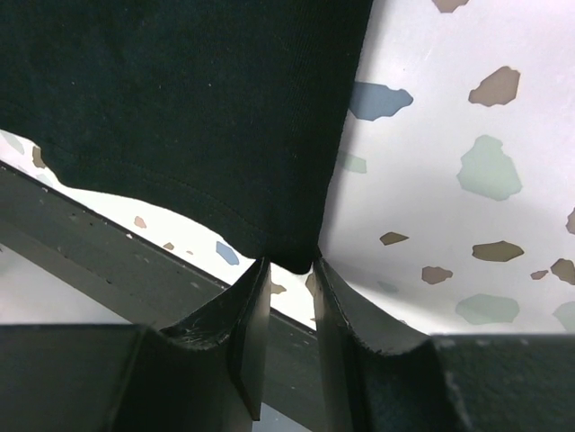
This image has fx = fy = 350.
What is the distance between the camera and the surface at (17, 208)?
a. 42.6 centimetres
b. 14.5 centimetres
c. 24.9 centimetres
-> c
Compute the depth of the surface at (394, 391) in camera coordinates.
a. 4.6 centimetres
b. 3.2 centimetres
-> a
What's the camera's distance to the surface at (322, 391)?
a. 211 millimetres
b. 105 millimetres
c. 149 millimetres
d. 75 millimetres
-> a
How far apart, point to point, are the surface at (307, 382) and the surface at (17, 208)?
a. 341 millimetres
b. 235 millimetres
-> b
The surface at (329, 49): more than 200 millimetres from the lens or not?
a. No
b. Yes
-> a
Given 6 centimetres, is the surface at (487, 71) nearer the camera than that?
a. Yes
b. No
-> b
